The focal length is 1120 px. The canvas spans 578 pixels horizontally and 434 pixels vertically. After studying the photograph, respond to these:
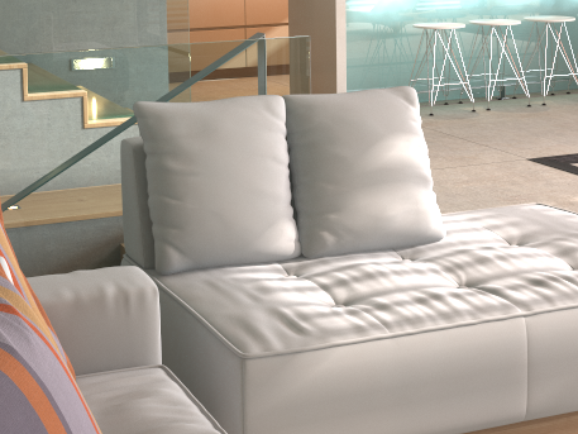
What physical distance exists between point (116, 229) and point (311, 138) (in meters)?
0.89

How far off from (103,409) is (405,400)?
33.2 inches

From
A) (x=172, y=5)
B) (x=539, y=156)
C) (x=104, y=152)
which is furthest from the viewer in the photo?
(x=539, y=156)

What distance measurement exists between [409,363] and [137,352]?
688mm

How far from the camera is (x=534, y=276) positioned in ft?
10.7

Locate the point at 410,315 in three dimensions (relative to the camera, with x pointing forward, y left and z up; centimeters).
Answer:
(295, -30, -24)

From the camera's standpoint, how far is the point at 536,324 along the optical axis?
3038mm

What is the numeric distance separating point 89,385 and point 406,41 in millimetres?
6334

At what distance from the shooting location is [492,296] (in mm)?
3105

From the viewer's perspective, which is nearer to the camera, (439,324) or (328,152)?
(439,324)

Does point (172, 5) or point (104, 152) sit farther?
point (172, 5)

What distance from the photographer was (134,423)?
7.64 ft

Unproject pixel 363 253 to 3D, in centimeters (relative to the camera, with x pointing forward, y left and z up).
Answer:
(353, -22, -11)

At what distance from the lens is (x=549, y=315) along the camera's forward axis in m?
3.06

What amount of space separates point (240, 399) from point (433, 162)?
13.2ft

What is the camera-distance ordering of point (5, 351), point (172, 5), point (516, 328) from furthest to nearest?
point (172, 5) → point (516, 328) → point (5, 351)

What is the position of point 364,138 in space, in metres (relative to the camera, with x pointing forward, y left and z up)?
(3.50, -0.23, 0.24)

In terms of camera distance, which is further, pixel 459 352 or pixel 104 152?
pixel 104 152

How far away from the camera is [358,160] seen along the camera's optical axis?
3477 mm

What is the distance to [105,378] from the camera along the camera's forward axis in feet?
8.36

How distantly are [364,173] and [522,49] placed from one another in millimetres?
5787

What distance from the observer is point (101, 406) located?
241cm

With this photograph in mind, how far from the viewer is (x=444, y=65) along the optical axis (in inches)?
330
